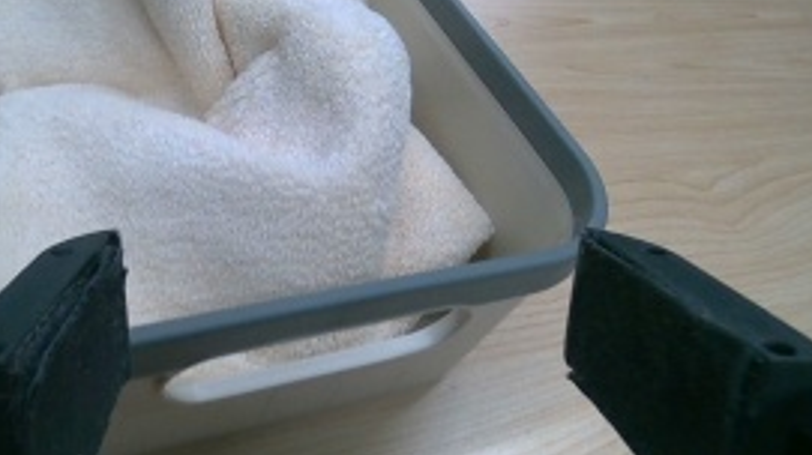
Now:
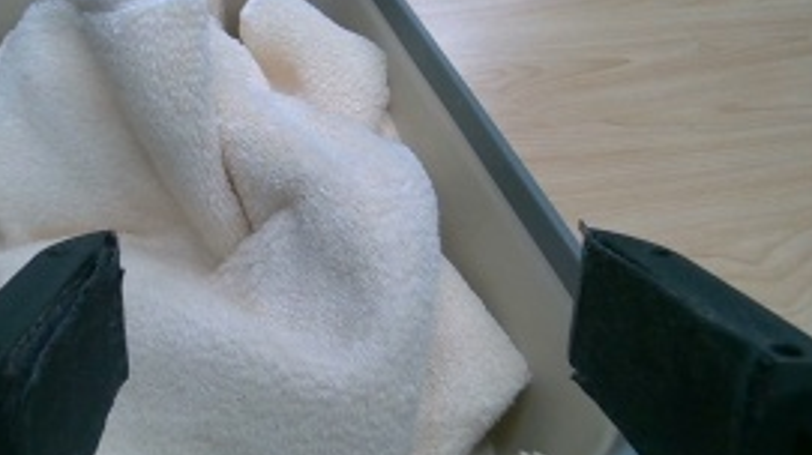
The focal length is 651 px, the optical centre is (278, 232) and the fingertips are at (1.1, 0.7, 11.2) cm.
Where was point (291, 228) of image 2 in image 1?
[275, 64]
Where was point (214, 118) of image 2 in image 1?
out of view
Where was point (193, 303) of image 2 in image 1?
[181, 125]
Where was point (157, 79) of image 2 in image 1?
out of view
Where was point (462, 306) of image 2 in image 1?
[431, 164]
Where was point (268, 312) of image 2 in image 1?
[251, 141]
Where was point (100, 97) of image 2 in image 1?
out of view
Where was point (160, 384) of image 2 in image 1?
[148, 191]
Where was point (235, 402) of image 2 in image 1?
[219, 201]
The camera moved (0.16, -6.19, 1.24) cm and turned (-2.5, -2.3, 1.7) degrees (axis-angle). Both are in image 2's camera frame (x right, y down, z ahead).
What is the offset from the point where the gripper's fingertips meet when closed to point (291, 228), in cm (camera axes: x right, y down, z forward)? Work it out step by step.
In image 1: (275, 64)
Lens distortion: small
Corrected for the turn = (275, 64) rotated by (2.5, 2.3, -1.7) degrees = (296, 33)
Shift in y = 33 - 228 = -195 px
Pixels from centre = 33 - 232 = -199 px
Depth = (focal length * move down - pixels from centre * move ahead) / shift = (651 * (-6.19) - (-199) * 1.24) / (-195) = (-4029.69 - (-246.76)) / (-195) = -3782.93 / (-195) = 19.4 cm
Right of the camera = (x - centre x) * depth / focal length = (291 - 278) * 19.4 / 651 = 0.4 cm
Down from the camera = (y - centre y) * depth / focal length = (228 - 232) * 19.4 / 651 = -0.1 cm
From the fingertips = (right, down, depth) - fingertips = (0.4, -0.1, 19.4) - (1.1, 0.7, 11.2) = (-0.7, -0.8, 8.2) cm
Would the fingertips close on that exact spot? no
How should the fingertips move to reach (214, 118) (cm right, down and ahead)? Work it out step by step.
In image 1: out of view, so can't triangulate
Depth: about 19.5 cm
Right of the camera = (x - centre x) * depth / focal length = (214 - 278) * 19.5 / 651 = -1.9 cm
Down from the camera = (y - centre y) * depth / focal length = (118 - 232) * 19.5 / 651 = -3.4 cm
From the fingertips = (right, down, depth) - fingertips = (-1.9, -3.4, 19.5) - (1.1, 0.7, 11.2) = (-3.0, -4.1, 8.3) cm
Would the fingertips close on that exact spot? no
